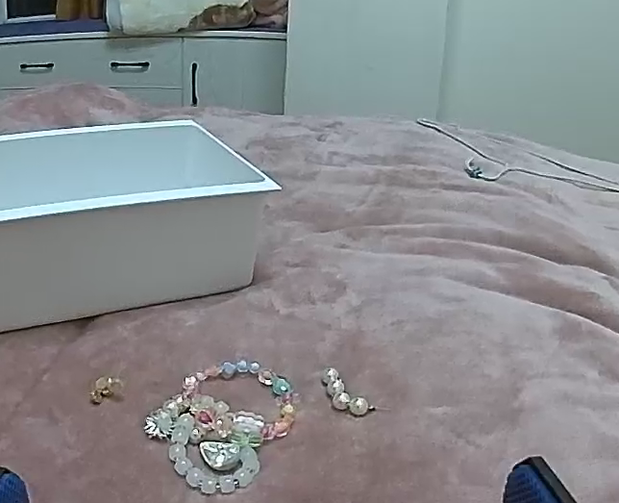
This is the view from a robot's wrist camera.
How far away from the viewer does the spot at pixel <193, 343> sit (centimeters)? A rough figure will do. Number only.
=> 41
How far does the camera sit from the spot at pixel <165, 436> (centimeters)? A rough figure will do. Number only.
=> 34
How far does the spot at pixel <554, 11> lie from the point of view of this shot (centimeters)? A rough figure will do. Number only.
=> 132
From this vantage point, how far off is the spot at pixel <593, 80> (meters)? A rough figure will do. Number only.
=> 1.38
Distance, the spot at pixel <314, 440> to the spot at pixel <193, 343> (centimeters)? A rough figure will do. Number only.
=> 12
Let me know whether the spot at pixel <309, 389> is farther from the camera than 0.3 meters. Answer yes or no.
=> Yes
